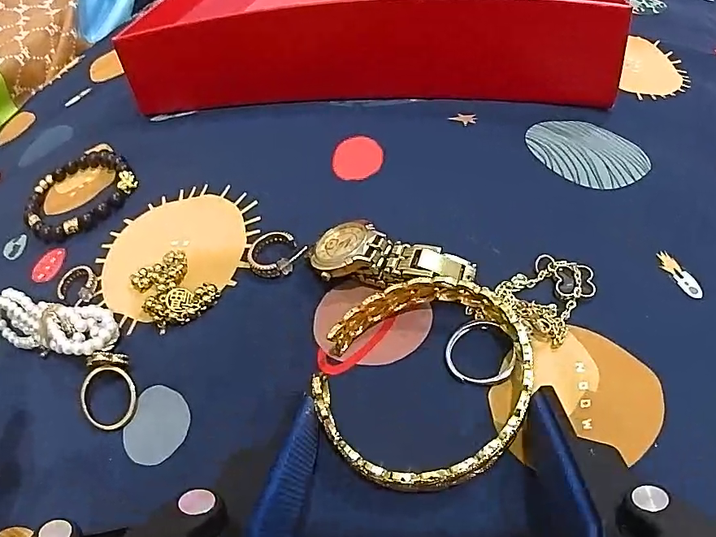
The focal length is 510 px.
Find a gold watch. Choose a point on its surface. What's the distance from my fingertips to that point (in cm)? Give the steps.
Where the fingertips would meet: at (428, 419), depth ≈ 12.9 cm
Gold watch: at (355, 249), depth ≈ 15.1 cm
Ahead = object depth - fingertip depth = 15.1 - 12.9 = 2.2 cm
Right of the fingertips ≈ -2.2 cm
Down from the fingertips ≈ -4.6 cm
Distance = √(ahead² + right² + down²) = √(2.2² + (-2.2)² + (-4.6)²) = 5.6 cm
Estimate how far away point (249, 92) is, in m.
0.21
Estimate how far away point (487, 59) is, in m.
0.19
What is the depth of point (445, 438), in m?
0.12
